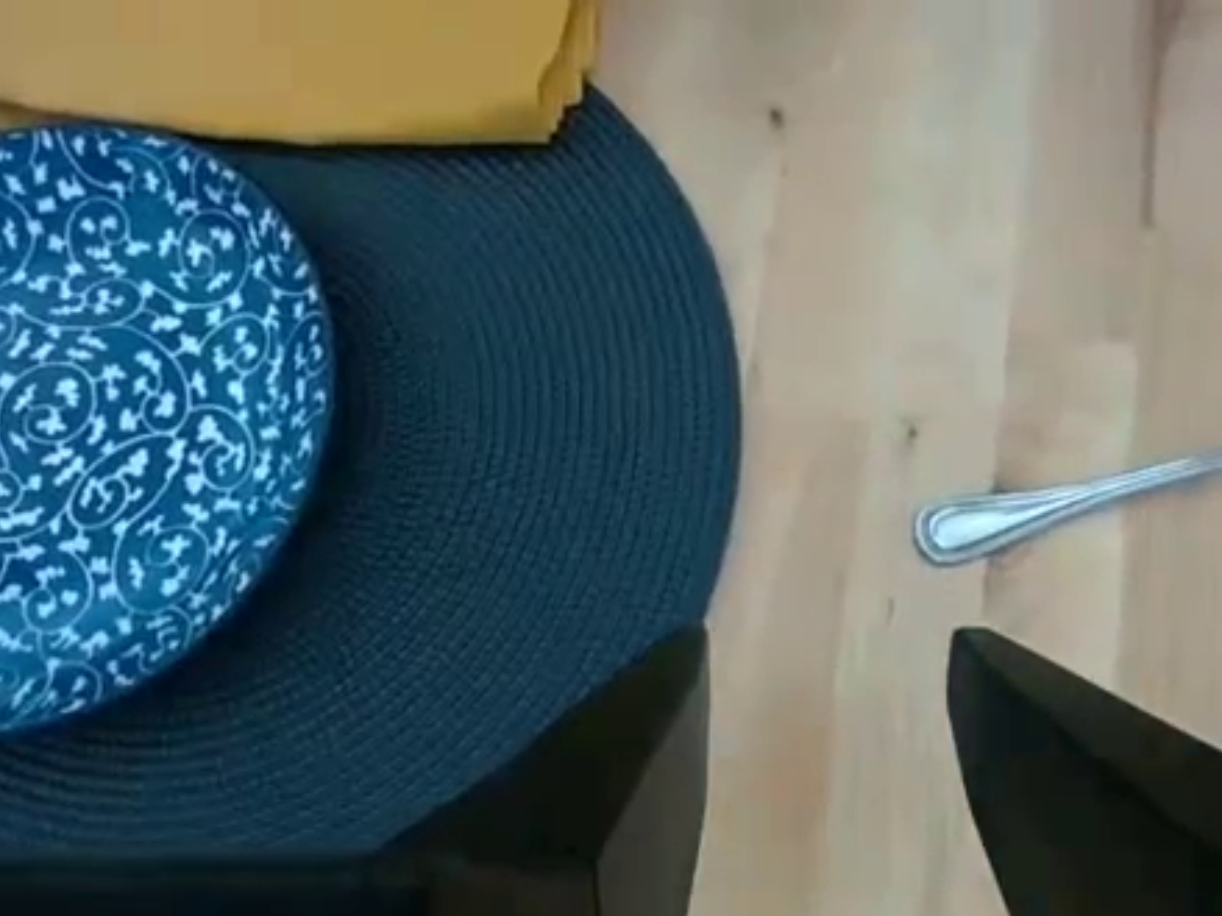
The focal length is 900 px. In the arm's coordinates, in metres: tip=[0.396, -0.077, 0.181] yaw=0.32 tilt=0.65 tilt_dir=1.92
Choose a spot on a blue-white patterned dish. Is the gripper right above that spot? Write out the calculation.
Blue-white patterned dish: pixel (54, 419)
Where the gripper would land: (794, 731)
Error right in the picture ≈ -0.256 m
Error up in the picture ≈ 0.105 m
Picture right, in the arm's axes = (cos(yaw), sin(yaw)) = (cos(0.32), sin(0.32)) = (0.949, 0.315)
Picture up, in the arm's axes = (-sin(yaw), cos(yaw)) = (-0.315, 0.949)
Move = error right × picture right + error up × picture up = -0.256 × (0.949, 0.315) + 0.105 × (-0.315, 0.949) = (-0.276, 0.019) m
Target = tip + move = (0.396, -0.077) + (-0.276, 0.019) = (0.120, -0.058) m
Distance to move = √((-0.276)² + 0.019²) = 0.277 m
Lined up (within 0.02 m)? 0.277 ≥ 0.02, so no
